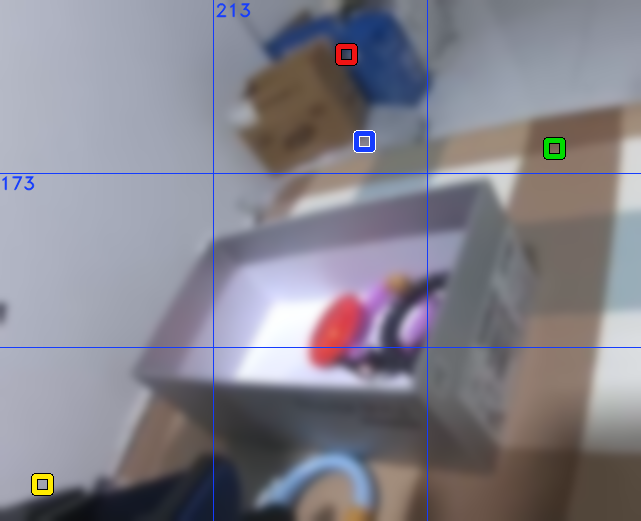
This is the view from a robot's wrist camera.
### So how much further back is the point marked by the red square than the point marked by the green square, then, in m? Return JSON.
{"estimate_m": 0.998}

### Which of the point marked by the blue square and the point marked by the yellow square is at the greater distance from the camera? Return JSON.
{"estimate": "point marked by the blue square"}

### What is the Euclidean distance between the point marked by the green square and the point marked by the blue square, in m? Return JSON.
{"estimate_m": 0.932}

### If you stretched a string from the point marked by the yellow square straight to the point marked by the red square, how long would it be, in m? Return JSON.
{"estimate_m": 1.201}

